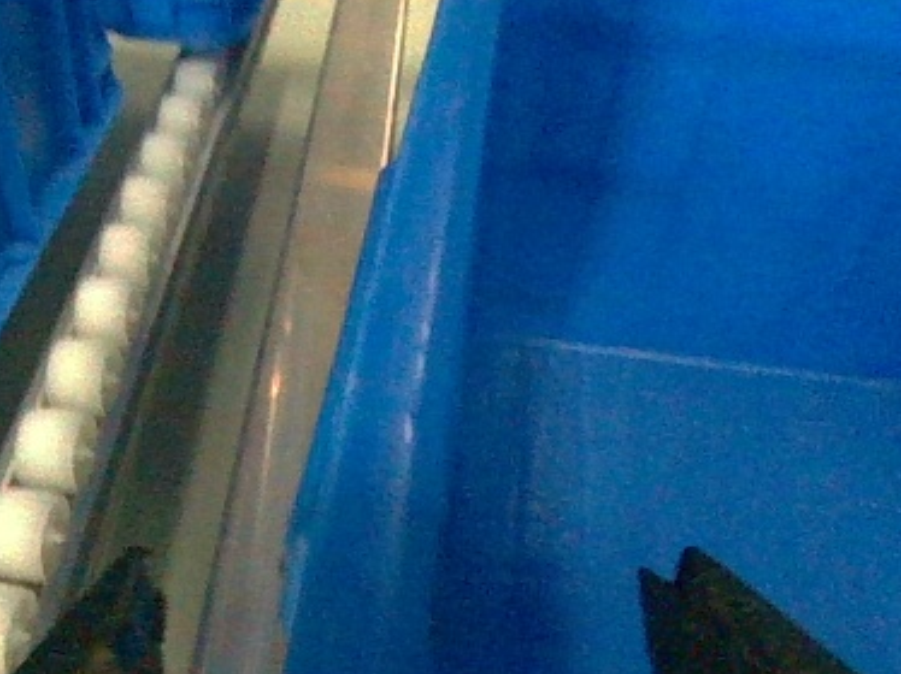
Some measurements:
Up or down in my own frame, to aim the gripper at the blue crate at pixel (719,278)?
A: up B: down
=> B
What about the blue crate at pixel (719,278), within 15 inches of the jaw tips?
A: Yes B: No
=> A
